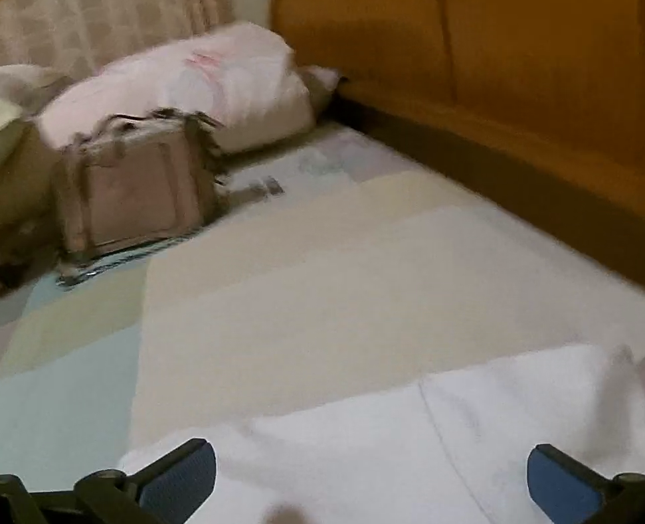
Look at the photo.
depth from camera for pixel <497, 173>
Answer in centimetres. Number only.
39.3
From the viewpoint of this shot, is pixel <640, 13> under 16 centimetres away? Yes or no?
No.
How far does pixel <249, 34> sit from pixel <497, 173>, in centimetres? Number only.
55.4
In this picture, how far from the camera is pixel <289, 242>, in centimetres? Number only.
44.0
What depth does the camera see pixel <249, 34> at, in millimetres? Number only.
765
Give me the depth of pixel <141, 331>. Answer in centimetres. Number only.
37.0
